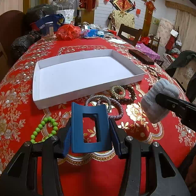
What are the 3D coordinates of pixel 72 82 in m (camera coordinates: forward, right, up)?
(0.254, -0.073, 0.045)

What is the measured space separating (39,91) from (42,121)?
0.103 metres

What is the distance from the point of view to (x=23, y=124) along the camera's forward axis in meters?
0.154

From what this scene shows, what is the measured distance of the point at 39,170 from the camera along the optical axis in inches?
3.91

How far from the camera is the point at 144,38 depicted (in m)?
2.540

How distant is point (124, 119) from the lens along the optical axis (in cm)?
19.5

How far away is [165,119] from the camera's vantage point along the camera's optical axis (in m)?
0.205

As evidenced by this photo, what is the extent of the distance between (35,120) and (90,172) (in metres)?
0.154

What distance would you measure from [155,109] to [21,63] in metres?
0.564

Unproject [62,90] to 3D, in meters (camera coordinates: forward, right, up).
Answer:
(0.229, -0.092, 0.018)

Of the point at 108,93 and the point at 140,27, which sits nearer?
the point at 108,93

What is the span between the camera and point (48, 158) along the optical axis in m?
0.048

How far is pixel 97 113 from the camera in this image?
0.399 ft

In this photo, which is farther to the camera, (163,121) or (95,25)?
(95,25)

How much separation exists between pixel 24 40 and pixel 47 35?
0.826 feet

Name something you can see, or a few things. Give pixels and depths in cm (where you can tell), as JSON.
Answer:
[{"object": "green bead bracelet", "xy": [44, 129]}, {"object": "empty white tray", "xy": [38, 84], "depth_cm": 23.3}, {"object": "counter", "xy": [145, 135], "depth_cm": 17.2}, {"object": "silver braided bangle", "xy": [113, 105]}]

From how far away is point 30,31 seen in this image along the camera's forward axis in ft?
2.563

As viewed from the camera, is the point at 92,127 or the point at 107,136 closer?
the point at 107,136
